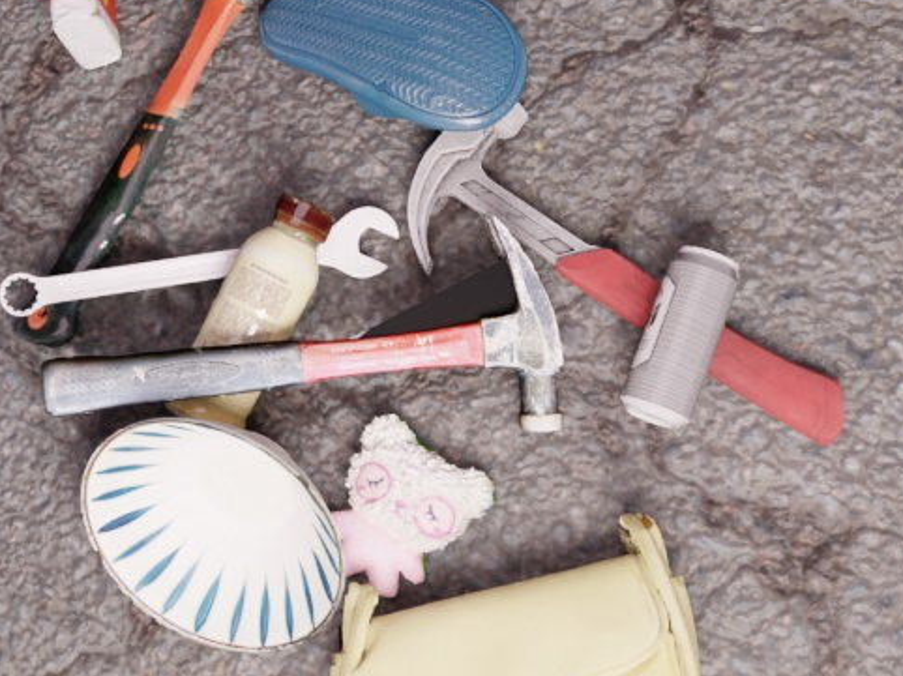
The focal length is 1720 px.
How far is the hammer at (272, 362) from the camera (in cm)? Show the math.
Opposite edges: (41, 369), (554, 385)
True span across the view ≈ 32.3 cm
Apparent span = √((554 − 41)² + (385 − 369)²) = 513 px
Depth = focal length × true span / apparent span = 1720 × 32.3 / 513 = 108.3 cm
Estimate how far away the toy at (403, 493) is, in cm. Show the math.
Opposite edges: (431, 450), (349, 575)
True span across the view ≈ 9.5 cm
Apparent span = √((431 − 349)² + (575 − 450)²) = 149 px
Depth = focal length × true span / apparent span = 1720 × 9.5 / 149 = 109.7 cm
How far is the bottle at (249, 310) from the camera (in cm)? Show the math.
Opposite edges: (310, 204), (195, 419)
True span across the view ≈ 16.1 cm
Apparent span = √((310 − 195)² + (419 − 204)²) = 244 px
Depth = focal length × true span / apparent span = 1720 × 16.1 / 244 = 113.5 cm
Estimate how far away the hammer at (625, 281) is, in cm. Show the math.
Opposite edges: (455, 131), (812, 440)
True span across the view ≈ 30.5 cm
Apparent span = √((812 − 455)² + (440 − 131)²) = 472 px
Depth = focal length × true span / apparent span = 1720 × 30.5 / 472 = 111.1 cm
